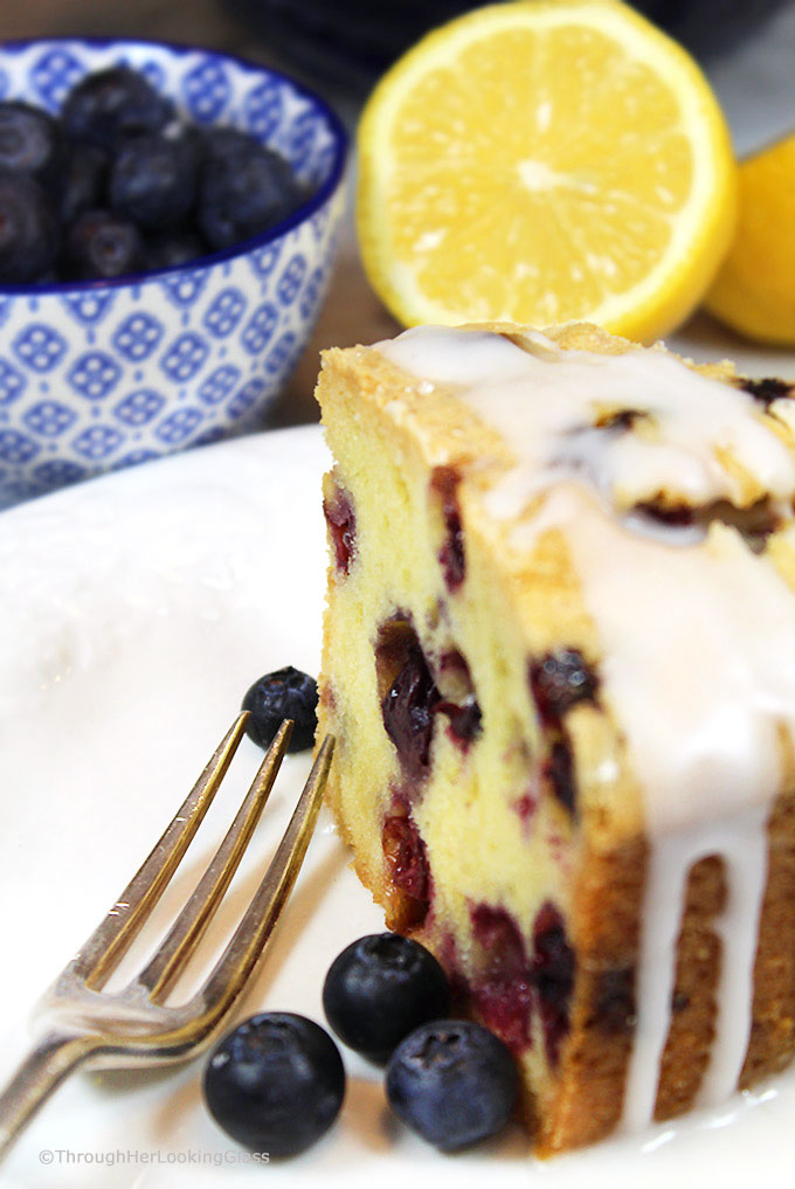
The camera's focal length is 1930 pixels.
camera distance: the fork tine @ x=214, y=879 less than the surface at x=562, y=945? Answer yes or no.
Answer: no
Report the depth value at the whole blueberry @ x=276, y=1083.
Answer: 19.8 centimetres, roughly.
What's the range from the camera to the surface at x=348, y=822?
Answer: Somewhere near 24.6 centimetres.
